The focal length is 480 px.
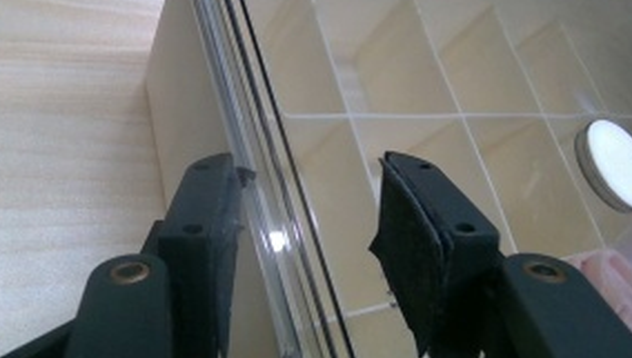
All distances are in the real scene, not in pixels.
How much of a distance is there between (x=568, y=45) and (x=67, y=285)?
27.9 centimetres

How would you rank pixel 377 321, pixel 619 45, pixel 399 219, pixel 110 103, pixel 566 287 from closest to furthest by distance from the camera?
1. pixel 566 287
2. pixel 399 219
3. pixel 377 321
4. pixel 110 103
5. pixel 619 45

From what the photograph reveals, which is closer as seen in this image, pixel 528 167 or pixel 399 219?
pixel 399 219

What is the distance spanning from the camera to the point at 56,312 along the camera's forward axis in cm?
14.4

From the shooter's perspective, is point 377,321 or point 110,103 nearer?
point 377,321

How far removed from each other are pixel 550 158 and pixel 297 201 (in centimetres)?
18.2

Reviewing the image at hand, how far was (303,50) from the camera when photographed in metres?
0.188

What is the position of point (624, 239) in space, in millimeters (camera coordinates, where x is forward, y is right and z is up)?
(214, 126, -25)

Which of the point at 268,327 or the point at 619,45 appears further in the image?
the point at 619,45

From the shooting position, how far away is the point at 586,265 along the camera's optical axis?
201 millimetres

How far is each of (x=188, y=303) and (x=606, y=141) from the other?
0.168m

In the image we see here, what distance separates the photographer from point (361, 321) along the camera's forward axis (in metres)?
0.139

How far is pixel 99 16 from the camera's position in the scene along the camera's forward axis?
0.618ft

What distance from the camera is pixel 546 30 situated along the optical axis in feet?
0.942

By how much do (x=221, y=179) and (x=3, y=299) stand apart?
101mm

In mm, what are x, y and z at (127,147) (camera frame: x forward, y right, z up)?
(175, -71, 12)

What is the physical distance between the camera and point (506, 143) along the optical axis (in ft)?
0.821

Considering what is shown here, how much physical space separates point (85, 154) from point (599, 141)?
18.3 centimetres

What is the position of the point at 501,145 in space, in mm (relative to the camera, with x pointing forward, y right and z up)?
(253, 92, 17)

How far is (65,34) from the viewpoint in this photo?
0.178m

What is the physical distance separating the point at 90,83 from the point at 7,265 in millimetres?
74

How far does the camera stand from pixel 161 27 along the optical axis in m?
0.161

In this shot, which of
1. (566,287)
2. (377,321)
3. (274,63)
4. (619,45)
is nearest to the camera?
(566,287)
